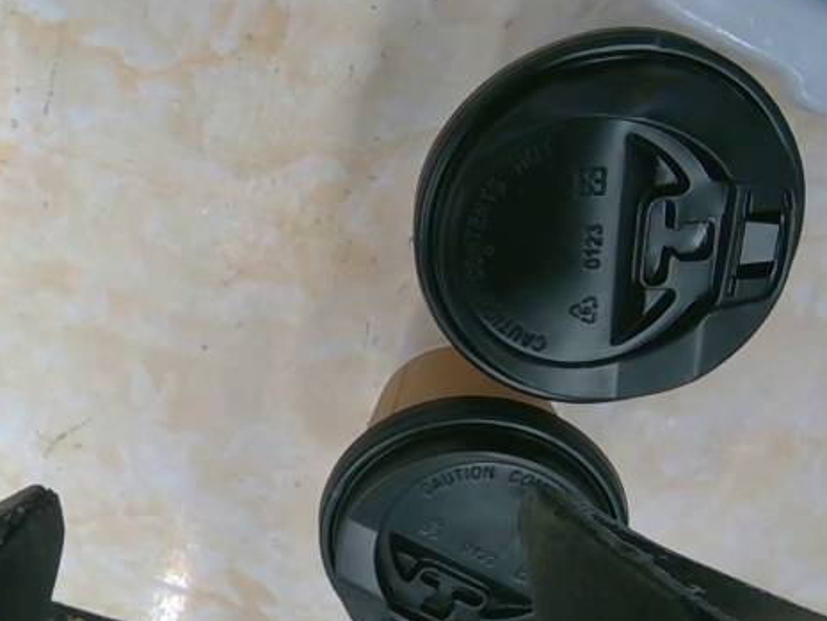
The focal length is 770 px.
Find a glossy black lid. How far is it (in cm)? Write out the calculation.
Pixel: (610, 210)
Endpoints: (417, 216), (801, 216)
Size in the image = 801 - 417 = 384 px
Actual size ≈ 8.4 cm
Distance = focal length * actual size / size in the image = 770 * 8.4 / 384 = 16.8 cm
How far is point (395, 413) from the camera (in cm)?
21.8
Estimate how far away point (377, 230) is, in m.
0.28
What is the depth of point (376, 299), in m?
0.29
